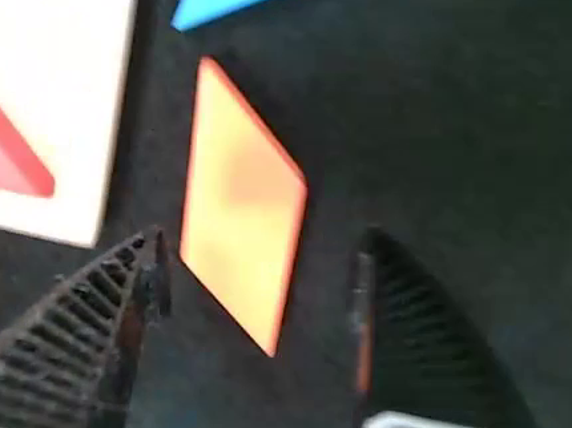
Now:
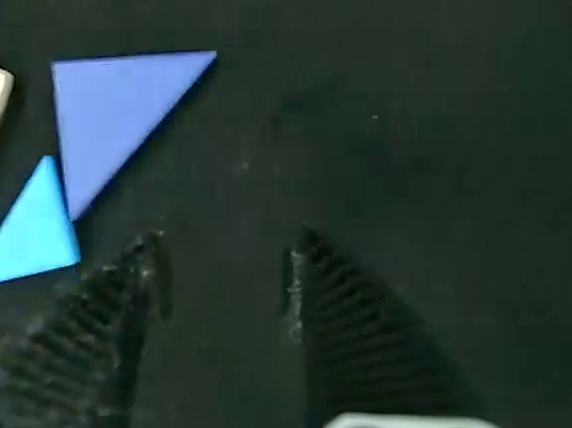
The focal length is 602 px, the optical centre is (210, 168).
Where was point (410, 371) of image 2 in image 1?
on the gripper
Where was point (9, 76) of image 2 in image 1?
out of view
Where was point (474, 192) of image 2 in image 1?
out of view
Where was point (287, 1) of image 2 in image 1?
out of view
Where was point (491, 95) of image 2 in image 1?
out of view
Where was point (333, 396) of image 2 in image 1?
on the gripper
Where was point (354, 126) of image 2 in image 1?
out of view
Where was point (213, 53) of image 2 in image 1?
out of view
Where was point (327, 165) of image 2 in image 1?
out of view
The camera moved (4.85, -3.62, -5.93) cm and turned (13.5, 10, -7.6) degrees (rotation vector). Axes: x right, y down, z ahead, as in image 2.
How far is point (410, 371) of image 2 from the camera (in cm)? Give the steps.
Match in image 1: it moves with the camera, so can't triangulate
Depth by eye: about 9.0 cm
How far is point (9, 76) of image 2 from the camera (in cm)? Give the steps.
Match in image 1: out of view, so can't triangulate
Depth by eye: about 17.9 cm
